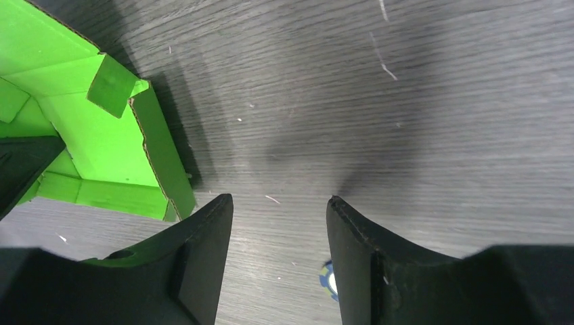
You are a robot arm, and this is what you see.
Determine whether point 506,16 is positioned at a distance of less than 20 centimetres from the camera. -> Yes
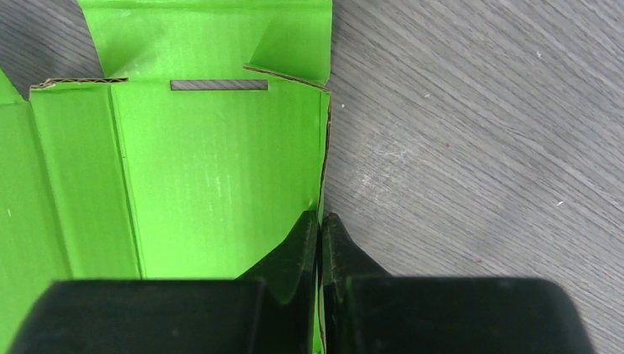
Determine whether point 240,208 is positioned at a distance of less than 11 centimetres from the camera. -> No
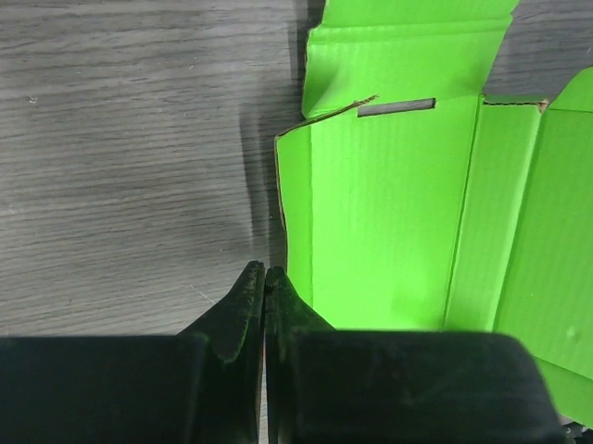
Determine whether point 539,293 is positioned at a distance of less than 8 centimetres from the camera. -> No
